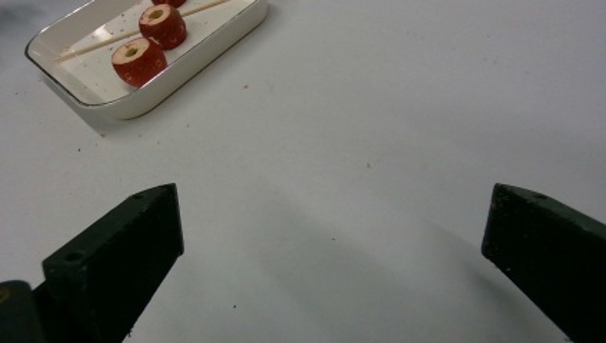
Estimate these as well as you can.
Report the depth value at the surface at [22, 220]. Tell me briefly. The surface at [22, 220] has a depth from the camera of 15.7 centimetres.
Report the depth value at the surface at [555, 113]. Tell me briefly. The surface at [555, 113] has a depth from the camera of 13.2 centimetres.
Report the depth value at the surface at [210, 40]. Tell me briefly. The surface at [210, 40] has a depth from the camera of 18.9 centimetres.
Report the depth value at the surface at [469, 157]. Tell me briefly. The surface at [469, 157] has a depth from the camera of 12.8 centimetres.
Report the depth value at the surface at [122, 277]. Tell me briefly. The surface at [122, 277] has a depth from the camera of 6.4 centimetres.
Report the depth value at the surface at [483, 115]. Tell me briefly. The surface at [483, 115] has a depth from the camera of 13.9 centimetres.
